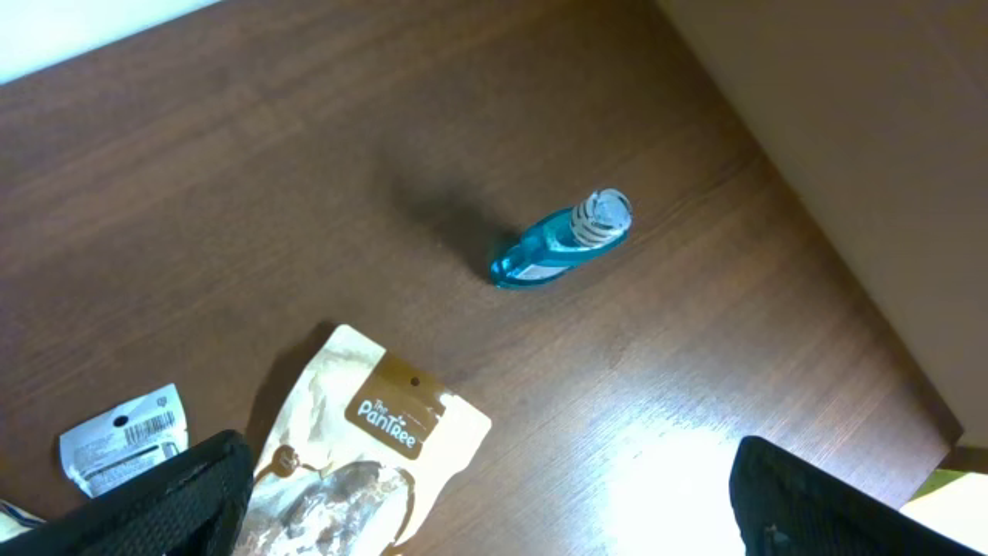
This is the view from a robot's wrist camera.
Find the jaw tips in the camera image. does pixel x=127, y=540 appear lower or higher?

lower

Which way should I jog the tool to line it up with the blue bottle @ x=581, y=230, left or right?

right

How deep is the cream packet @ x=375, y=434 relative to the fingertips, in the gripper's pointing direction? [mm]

229

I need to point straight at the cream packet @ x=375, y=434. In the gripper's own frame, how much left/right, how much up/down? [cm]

9.0 to the left / 20.1 down

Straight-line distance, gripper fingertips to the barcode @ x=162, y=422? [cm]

38.3

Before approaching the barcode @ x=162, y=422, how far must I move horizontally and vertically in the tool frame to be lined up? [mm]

249 to the left / 186 down

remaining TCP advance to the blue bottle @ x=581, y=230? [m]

0.240

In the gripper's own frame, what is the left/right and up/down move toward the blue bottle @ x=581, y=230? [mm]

58 to the right / 38 down

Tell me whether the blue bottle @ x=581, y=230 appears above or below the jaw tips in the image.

above

